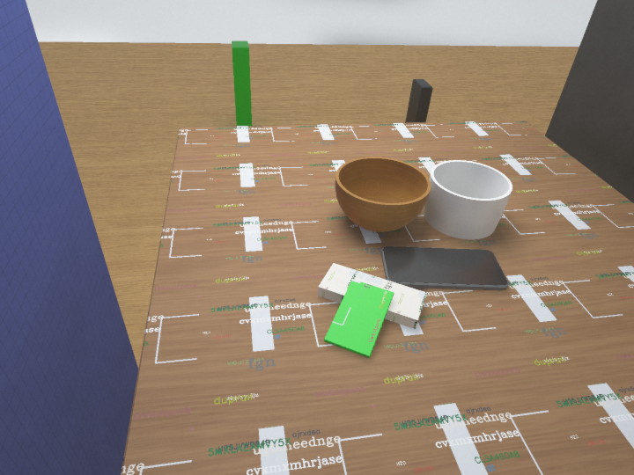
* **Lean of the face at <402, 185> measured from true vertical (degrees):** 20
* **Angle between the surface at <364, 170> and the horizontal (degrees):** 82
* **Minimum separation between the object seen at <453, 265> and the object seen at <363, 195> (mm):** 24
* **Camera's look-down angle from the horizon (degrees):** 37
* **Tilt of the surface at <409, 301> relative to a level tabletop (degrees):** 0
